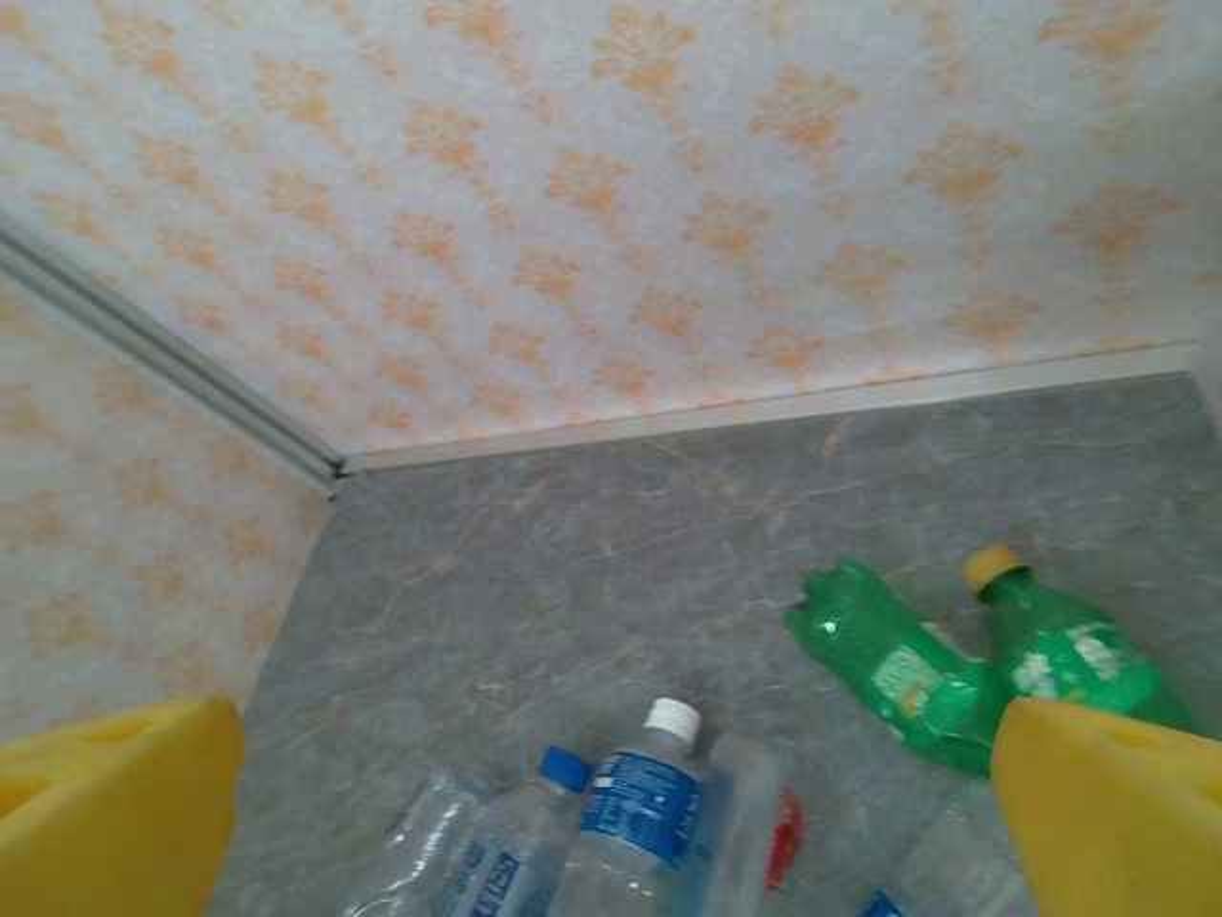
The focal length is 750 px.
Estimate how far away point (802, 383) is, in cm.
59.6
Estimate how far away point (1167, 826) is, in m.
0.066
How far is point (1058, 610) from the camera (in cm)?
36.7
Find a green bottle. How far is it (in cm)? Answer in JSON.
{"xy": [944, 698], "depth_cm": 36.8}
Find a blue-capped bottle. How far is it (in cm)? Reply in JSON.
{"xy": [506, 877], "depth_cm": 42.9}
